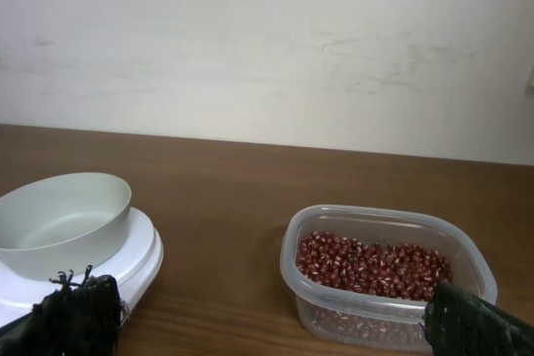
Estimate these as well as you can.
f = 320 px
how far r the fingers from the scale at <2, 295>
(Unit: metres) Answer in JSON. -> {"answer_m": 0.288}
